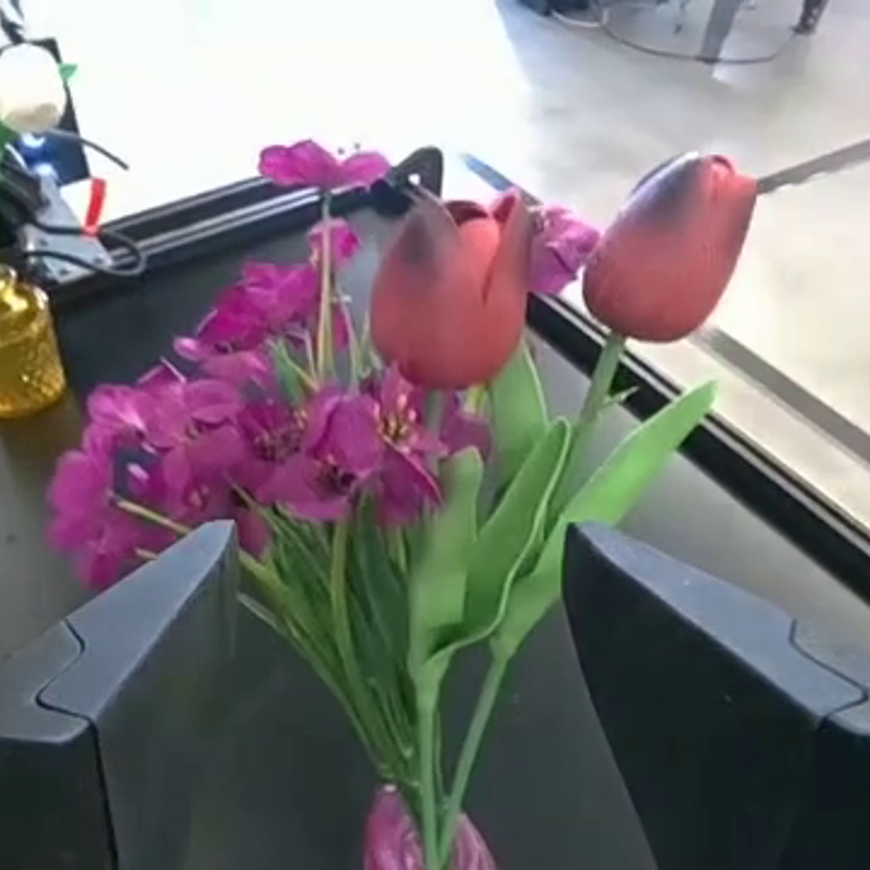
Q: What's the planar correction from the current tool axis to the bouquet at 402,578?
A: right: 0.5 cm, down: 6.2 cm
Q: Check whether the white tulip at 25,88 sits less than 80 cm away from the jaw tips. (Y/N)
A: Y
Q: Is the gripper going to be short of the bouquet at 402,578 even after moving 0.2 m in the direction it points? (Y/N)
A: N
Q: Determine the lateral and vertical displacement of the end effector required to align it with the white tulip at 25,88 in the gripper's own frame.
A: left: 16.0 cm, up: 7.6 cm
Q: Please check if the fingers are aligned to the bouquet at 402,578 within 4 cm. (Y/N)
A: N
